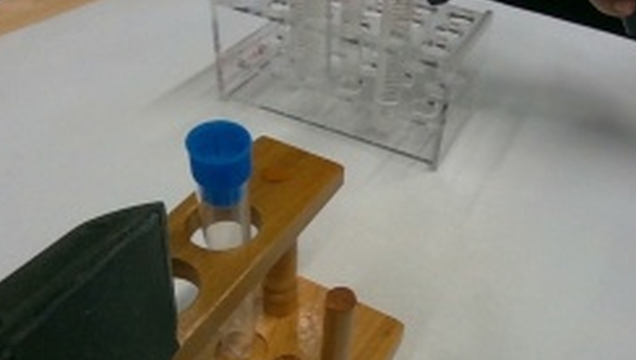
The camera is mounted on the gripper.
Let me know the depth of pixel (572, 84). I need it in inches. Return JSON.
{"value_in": 16.7}

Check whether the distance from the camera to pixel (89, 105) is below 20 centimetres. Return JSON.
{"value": false}

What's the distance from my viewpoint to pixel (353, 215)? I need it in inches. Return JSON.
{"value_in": 12.0}

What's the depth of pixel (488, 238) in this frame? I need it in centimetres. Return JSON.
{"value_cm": 29.4}

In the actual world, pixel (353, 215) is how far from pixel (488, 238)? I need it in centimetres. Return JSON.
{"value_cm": 7.4}

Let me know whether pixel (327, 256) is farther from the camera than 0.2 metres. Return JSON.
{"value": true}

